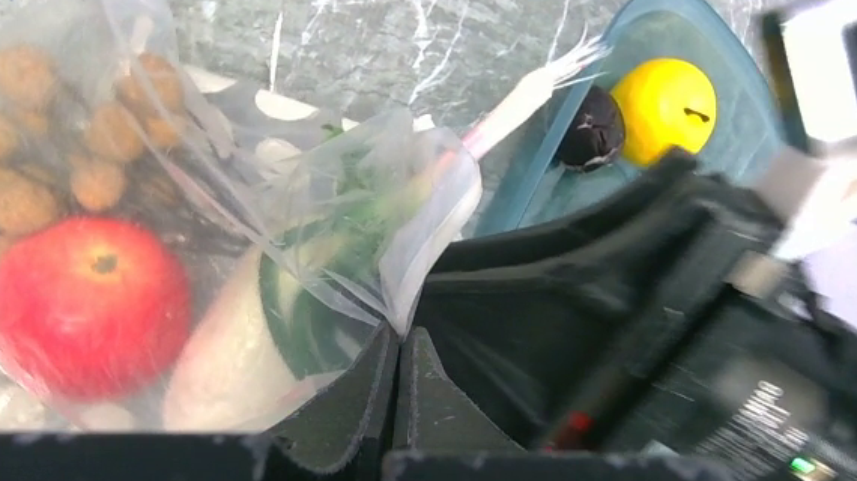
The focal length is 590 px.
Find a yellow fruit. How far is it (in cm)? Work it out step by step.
Pixel: (663, 96)
Endpoints: (624, 117), (714, 101)
Size in the image = √((714 - 624)² + (117 - 101)²) = 91 px
Actual size ≈ 6.8 cm
Distance from the camera = focal length × actual size / size in the image = 590 × 6.8 / 91 = 44.1 cm
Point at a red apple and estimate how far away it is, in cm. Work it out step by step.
Pixel: (89, 296)
Endpoints: (88, 217), (88, 400)
Size in the image = 400 - 217 = 183 px
Actual size ≈ 8.1 cm
Distance from the camera = focal length × actual size / size in the image = 590 × 8.1 / 183 = 26.1 cm
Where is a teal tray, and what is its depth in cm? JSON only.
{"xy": [666, 21], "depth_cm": 40.8}
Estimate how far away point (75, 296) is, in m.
0.242
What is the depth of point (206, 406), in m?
0.249
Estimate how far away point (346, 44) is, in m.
0.354
